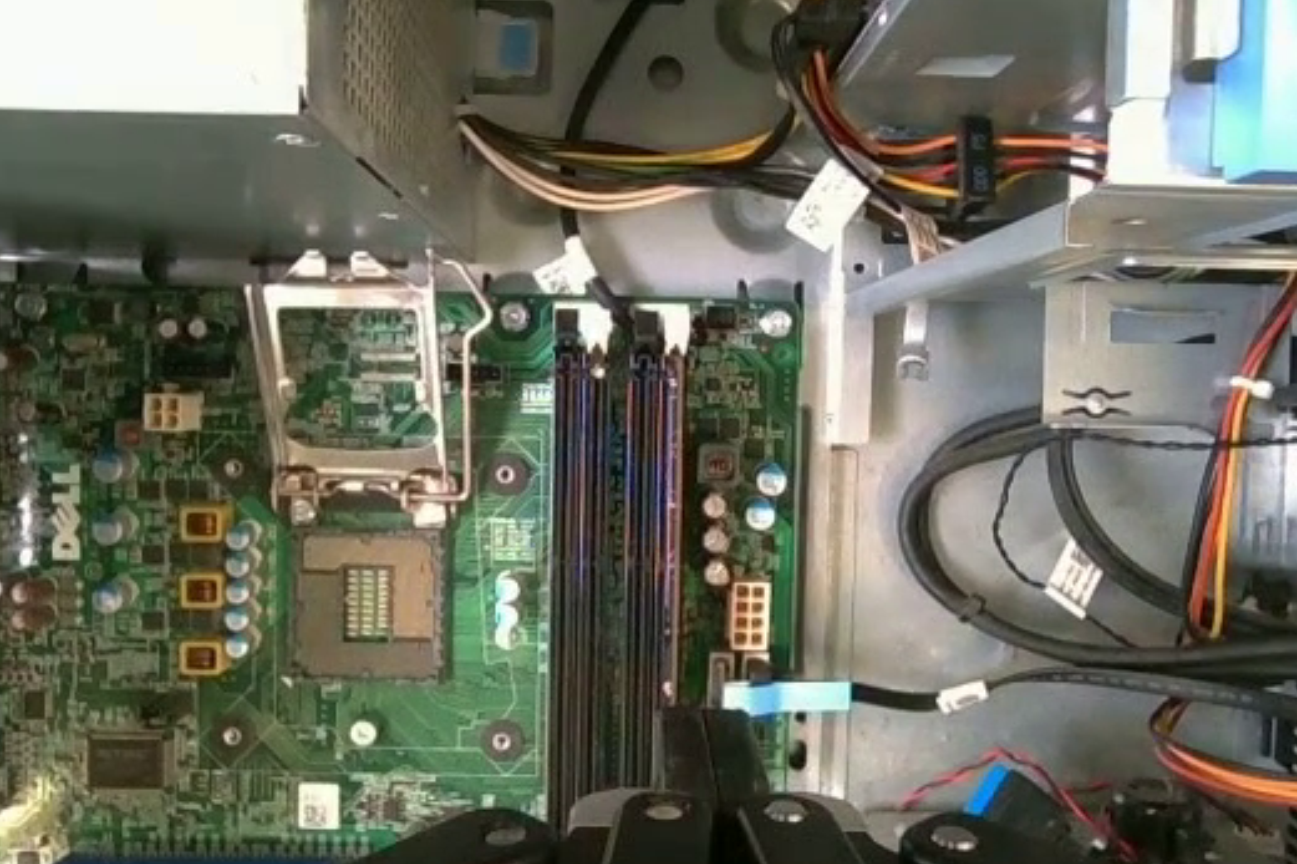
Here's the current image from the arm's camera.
Viewed from the camera, which direction does the processor socket move if it trades places with the ram: right or left?
right

If a grasp were aimed at the exact centre of this view, on which side of the gripper would the processor socket be, left or right?
left

Is the green motherboard @ x=138, y=571 closer to the image's left edge than to its right edge?
yes

